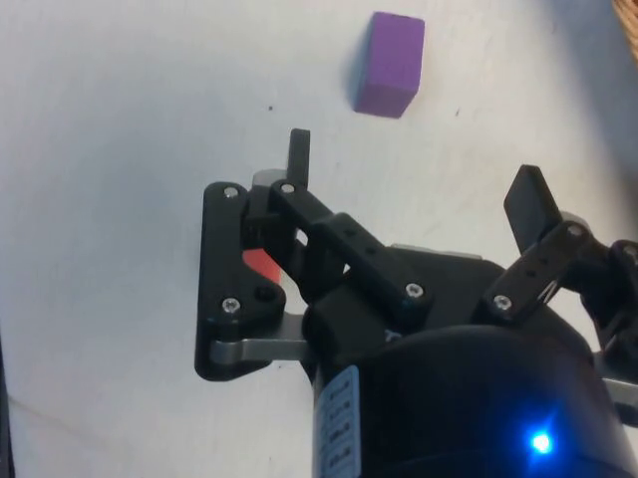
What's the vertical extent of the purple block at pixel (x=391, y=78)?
3.1 cm
